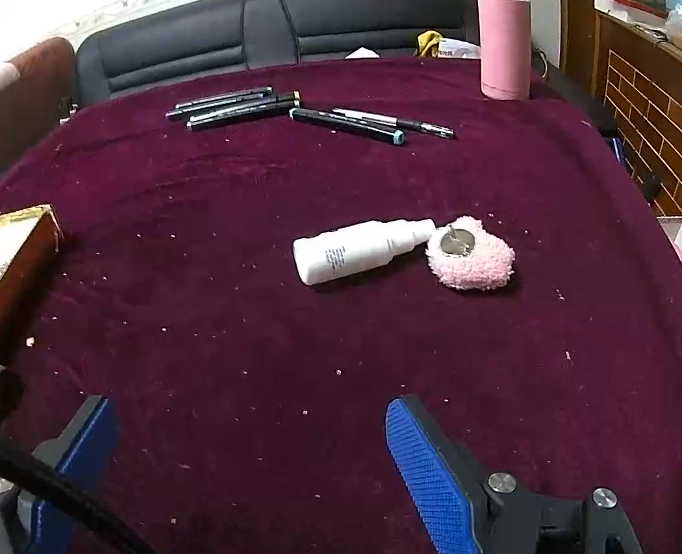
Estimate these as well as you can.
Question: What's the distance between the pink flask at 503,39 and the white spray bottle at 354,251 (cm)? No need to be exact. Answer in a sentence.
Answer: The straight-line distance between the pink flask at 503,39 and the white spray bottle at 354,251 is 36 cm.

Question: Given the pink fluffy puff at 471,255 and the pink flask at 503,39, return the one farther from the camera. Answer in a sentence.
Answer: Seen from the camera, of the pink fluffy puff at 471,255 and the pink flask at 503,39 the further one is the pink flask.

Question: Distance of the maroon tablecloth at 269,322 relative to the pink fluffy puff at 471,255 (cm)? No need to be exact. Answer in a sentence.
Answer: The real-world distance between the pink fluffy puff at 471,255 and the maroon tablecloth at 269,322 is approximately 13 cm.

Question: Estimate the distance from the camera to the maroon tablecloth at 269,322. Report lengths in cm. No need to be exact. Answer in a sentence.
Answer: The distance between the camera and the maroon tablecloth at 269,322 comes out to 24 cm.

Question: Any idea how far the spot at 469,19 is from the spot at 262,512 (cm)? No need to be exact. Answer in a sentence.
Answer: From the spot at 469,19 to the spot at 262,512 it is 153 cm.

Question: Tell me: the spot at 262,512 or the white spray bottle at 354,251, which is nearer the camera? Answer in a sentence.
Answer: Looking at the spot at 262,512 and the white spray bottle at 354,251, what sits nearer the lens is the spot at 262,512.

Question: Between the spot at 321,240 and the spot at 148,377, what's the distance (cm)? No need to be exact. Answer in a sentence.
Answer: Measured in 3D, the distance from the spot at 321,240 to the spot at 148,377 is 14 cm.

Question: The spot at 148,377 or the spot at 469,19: which one is nearer the camera? Answer in a sentence.
Answer: Comparing how far the spot at 148,377 and the spot at 469,19 are from the camera, the nearer is the spot at 148,377.

